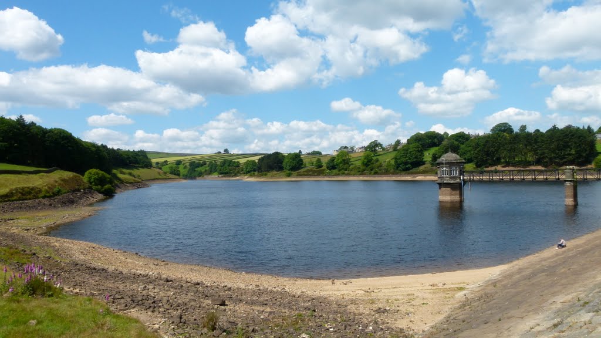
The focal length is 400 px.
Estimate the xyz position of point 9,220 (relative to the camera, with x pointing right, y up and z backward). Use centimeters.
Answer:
(-3820, -673, -5219)

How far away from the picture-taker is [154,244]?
136 ft

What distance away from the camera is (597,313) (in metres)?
11.3

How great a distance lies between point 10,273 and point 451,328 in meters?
18.0

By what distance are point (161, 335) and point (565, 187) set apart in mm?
66659

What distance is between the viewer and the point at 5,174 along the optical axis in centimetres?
7638

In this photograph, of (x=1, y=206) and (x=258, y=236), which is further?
(x=1, y=206)

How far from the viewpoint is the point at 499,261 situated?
2995cm

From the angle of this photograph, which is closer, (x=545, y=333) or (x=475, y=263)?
(x=545, y=333)

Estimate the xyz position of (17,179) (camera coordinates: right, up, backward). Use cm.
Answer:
(-5384, -206, -7569)

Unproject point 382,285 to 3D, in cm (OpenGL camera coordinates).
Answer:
(487, -688, -2350)

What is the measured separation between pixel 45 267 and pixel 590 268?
94.4 feet

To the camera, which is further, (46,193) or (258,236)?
(46,193)

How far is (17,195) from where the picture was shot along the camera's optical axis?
2717 inches

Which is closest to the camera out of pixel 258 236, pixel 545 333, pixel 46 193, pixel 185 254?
pixel 545 333

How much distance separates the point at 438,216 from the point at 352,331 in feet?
154

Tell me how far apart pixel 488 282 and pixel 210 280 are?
638 inches

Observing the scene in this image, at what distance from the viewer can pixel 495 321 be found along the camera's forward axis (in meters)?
13.6

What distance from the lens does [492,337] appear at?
11719 millimetres

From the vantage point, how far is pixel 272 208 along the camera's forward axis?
252 feet

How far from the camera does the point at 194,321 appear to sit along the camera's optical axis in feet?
48.4

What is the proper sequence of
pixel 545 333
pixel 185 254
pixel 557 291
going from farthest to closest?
pixel 185 254
pixel 557 291
pixel 545 333

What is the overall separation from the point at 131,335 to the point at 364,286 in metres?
14.8
